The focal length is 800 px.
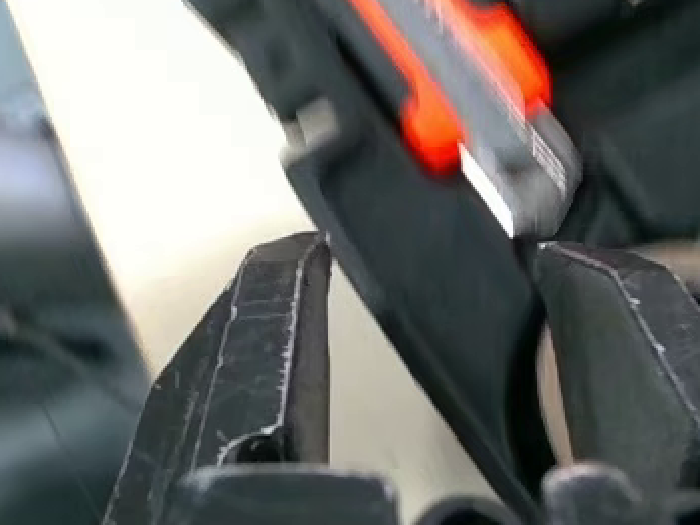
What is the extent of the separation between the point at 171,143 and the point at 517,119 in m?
0.07

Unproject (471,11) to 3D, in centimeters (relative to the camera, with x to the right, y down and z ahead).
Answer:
(2.3, -4.8, 14.9)

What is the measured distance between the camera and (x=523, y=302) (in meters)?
0.13

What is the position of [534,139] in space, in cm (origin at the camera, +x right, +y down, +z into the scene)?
(3.3, -2.2, 14.2)

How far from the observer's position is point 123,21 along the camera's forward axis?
18.2 cm

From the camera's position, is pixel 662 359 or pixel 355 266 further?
pixel 355 266

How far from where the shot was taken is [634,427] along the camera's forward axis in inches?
3.03

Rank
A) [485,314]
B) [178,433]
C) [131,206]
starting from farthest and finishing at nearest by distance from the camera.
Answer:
[131,206]
[485,314]
[178,433]

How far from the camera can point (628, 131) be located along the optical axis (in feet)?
0.46

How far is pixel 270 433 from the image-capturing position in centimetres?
6.4

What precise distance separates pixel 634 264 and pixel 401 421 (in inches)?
2.45

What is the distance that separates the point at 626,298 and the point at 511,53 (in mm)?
77

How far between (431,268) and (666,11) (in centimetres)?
7.3

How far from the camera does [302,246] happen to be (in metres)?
0.11

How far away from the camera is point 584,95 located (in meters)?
0.15

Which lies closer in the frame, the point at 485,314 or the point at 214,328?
the point at 214,328

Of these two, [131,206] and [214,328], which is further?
[131,206]

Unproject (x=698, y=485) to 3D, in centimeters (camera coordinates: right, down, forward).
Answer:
(2.9, 1.9, 6.7)

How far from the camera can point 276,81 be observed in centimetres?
14.2

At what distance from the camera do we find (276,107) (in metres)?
0.14

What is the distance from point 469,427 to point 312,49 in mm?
75

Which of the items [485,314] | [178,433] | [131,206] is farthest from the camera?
[131,206]

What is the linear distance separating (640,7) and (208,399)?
12.6 cm
